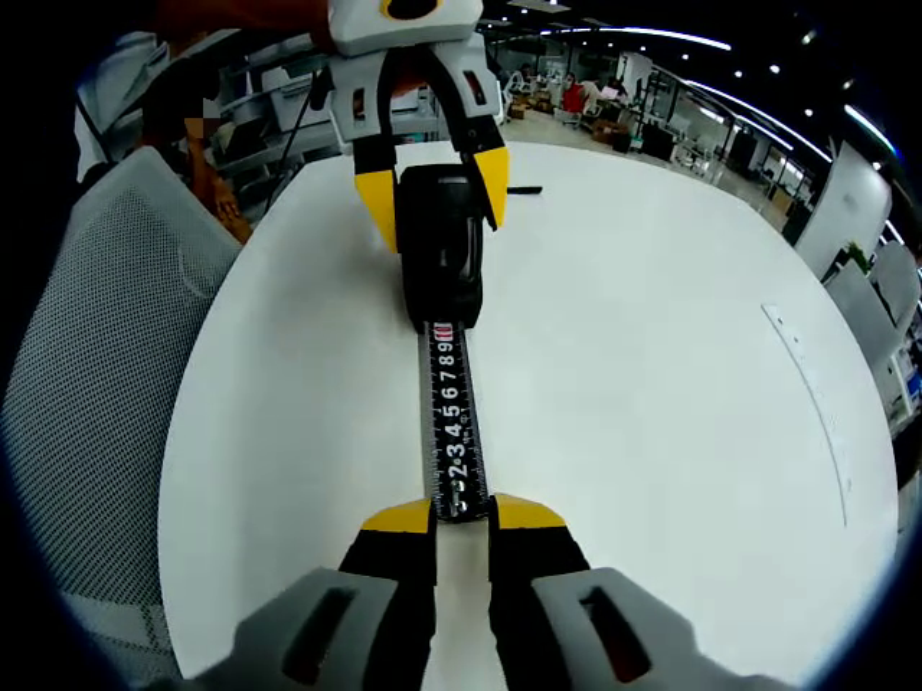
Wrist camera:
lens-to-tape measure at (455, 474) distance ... 4.9 inches
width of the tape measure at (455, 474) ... 0.8 inches
